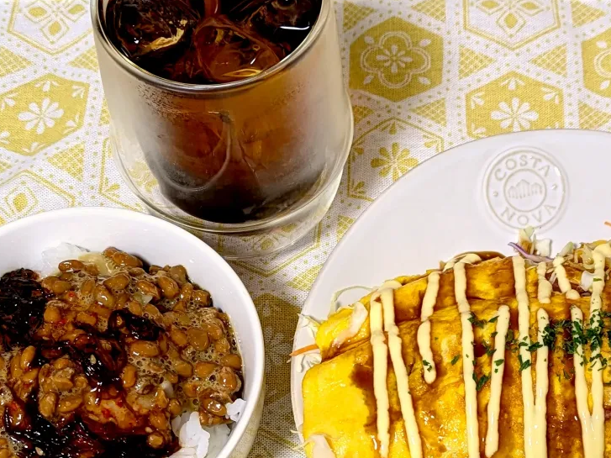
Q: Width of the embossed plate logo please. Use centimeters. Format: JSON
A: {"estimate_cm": 3.4}
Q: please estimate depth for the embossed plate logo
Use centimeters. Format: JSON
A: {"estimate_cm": 49.8}
